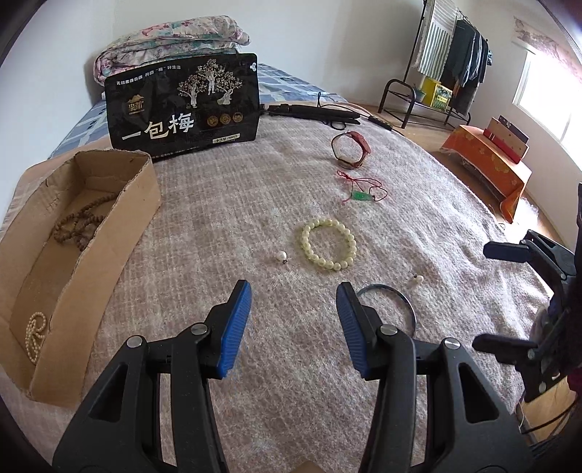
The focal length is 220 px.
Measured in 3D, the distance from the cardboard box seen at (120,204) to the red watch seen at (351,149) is 36.9cm.
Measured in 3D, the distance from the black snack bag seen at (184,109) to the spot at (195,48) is 82.0cm.
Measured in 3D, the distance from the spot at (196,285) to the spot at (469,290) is 30.4cm.
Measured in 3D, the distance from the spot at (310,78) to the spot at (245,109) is 160.8cm.
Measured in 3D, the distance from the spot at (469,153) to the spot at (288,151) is 161.2cm.
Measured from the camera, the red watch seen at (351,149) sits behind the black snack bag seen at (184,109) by 11.6cm.
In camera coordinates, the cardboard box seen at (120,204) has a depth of 14.7cm.
